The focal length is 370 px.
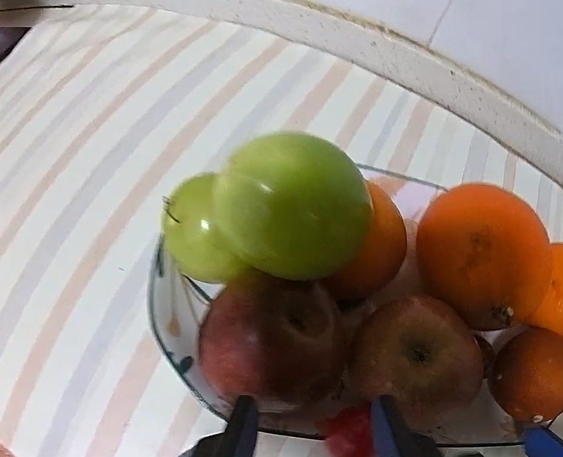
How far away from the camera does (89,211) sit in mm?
224

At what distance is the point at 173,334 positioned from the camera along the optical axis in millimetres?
167

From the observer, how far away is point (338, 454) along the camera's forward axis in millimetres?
126

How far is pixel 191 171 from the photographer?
244 millimetres

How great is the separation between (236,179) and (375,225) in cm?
7.5

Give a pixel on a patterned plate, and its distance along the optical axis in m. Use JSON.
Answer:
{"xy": [172, 315], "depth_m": 0.173}

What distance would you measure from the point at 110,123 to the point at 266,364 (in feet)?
0.757

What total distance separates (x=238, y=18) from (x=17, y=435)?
0.387 meters

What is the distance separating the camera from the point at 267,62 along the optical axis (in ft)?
1.009

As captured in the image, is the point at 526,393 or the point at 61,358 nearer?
the point at 526,393

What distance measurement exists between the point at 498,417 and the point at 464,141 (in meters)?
0.227

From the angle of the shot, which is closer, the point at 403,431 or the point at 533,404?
the point at 403,431

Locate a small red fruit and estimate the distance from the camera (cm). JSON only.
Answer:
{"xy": [348, 438], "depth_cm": 12.6}

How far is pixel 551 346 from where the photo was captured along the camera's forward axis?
149mm

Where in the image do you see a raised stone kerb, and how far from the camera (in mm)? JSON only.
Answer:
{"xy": [370, 41], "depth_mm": 291}

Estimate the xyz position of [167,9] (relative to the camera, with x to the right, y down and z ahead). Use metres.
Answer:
(-0.129, -0.251, 0.343)

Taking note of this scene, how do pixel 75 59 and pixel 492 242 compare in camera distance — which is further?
pixel 75 59

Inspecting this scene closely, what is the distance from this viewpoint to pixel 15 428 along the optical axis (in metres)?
0.154

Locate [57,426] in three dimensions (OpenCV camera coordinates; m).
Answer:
(-0.133, 0.104, 0.159)

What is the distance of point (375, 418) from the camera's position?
0.102m
